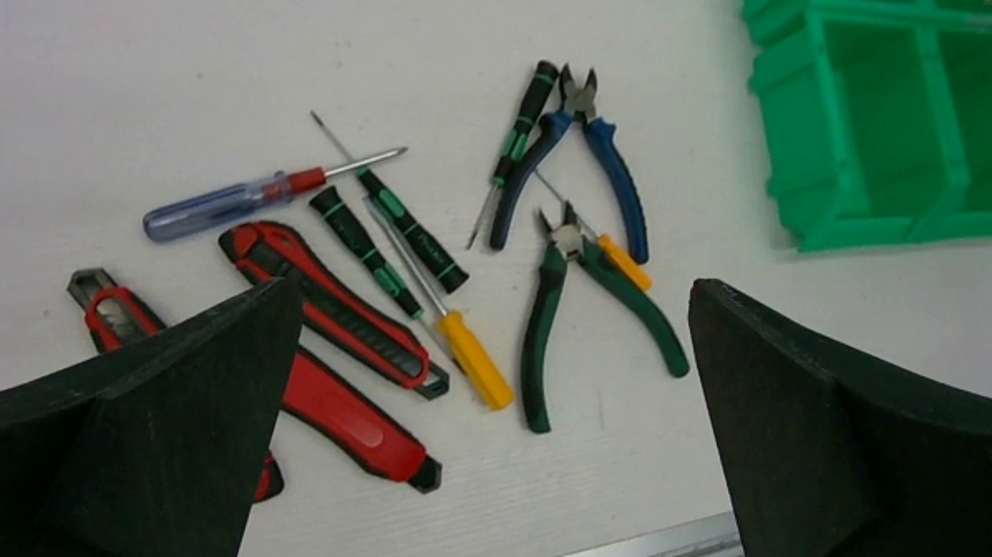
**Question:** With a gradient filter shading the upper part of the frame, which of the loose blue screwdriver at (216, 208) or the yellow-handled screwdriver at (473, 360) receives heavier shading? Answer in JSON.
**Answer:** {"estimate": "the loose blue screwdriver"}

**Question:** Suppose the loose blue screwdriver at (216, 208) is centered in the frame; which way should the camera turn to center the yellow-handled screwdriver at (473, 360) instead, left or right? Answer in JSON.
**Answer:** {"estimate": "right"}

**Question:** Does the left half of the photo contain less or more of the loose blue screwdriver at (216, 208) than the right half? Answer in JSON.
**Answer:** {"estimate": "more"}

